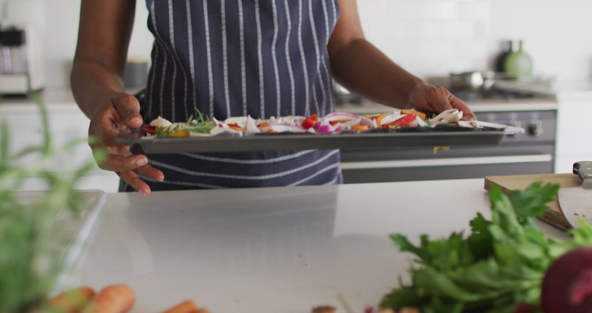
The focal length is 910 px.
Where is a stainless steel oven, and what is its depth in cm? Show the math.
Location: (464, 158)
Endpoints: (343, 174), (555, 139)
Size in the image = √((555 − 343)² + (174 − 139)²) = 215 px
Physical size ≈ 47.3 cm
Depth = focal length × physical size ÷ size in the image = 910 × 47.3 ÷ 215 = 200.2 cm
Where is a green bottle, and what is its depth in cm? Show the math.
Location: (518, 62)
Endpoints: (519, 41), (521, 76)
Size in the image = √((521 − 519)² + (76 − 41)²) = 35 px
Physical size ≈ 9.0 cm
Depth = focal length × physical size ÷ size in the image = 910 × 9.0 ÷ 35 = 234.0 cm
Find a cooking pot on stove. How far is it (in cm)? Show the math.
Location: (476, 80)
Endpoints: (450, 82), (515, 76)
Size in the image = √((515 − 450)² + (82 − 76)²) = 65 px
Physical size ≈ 15.9 cm
Depth = focal length × physical size ÷ size in the image = 910 × 15.9 ÷ 65 = 222.6 cm
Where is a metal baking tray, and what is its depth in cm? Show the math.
Location: (329, 139)
Endpoints: (119, 142), (522, 130)
Size in the image = √((522 − 119)² + (142 − 130)²) = 403 px
Physical size ≈ 47.2 cm
Depth = focal length × physical size ÷ size in the image = 910 × 47.2 ÷ 403 = 106.6 cm
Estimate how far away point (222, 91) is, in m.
1.327
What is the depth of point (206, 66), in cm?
131.7
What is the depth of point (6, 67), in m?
1.987
